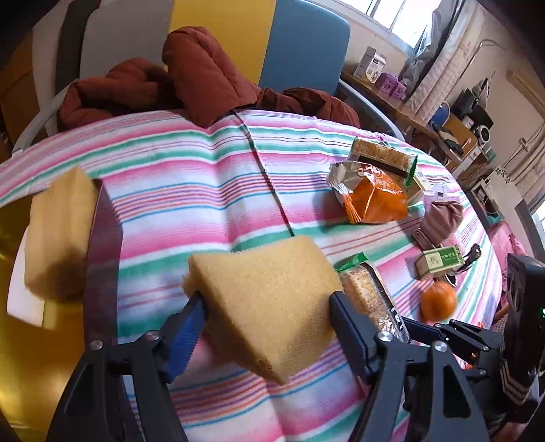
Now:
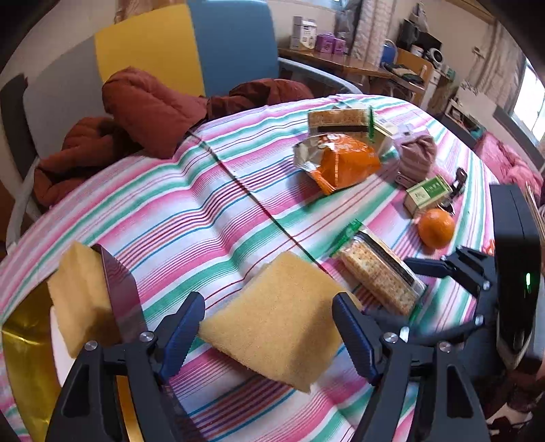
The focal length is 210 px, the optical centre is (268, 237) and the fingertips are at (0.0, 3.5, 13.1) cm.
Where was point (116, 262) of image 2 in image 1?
[111, 207]
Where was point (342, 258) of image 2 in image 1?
[345, 280]
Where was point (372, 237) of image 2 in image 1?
[377, 275]
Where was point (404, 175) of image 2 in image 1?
[423, 233]
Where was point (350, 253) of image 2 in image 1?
[355, 277]
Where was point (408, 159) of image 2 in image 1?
[433, 219]
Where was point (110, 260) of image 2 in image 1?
[105, 202]
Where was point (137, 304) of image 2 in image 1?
[115, 259]
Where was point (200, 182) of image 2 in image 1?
[227, 162]
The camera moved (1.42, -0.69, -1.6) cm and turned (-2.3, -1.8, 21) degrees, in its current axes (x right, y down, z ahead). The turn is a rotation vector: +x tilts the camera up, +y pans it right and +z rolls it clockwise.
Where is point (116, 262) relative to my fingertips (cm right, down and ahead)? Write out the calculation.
In image 1: (111, 207)
Lens distortion: too large to triangulate
Estimated depth: about 15.1 cm
Right of the camera: about -13.6 cm
Down from the camera: about 2.3 cm
Offset = (right, down, depth) - fingertips = (-13.6, 2.3, 15.1) - (0.0, 3.5, 13.1) = (-13.6, -1.2, 2.0) cm
Between the fingers? no
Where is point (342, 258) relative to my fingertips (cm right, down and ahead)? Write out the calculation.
In image 1: (345, 280)
Lens distortion: too large to triangulate
Estimated depth: about 18.0 cm
Right of the camera: about 6.6 cm
Down from the camera: about 1.9 cm
Offset = (right, down, depth) - fingertips = (6.6, 1.9, 18.0) - (0.0, 3.5, 13.1) = (6.6, -1.6, 4.9) cm
Between the fingers? no
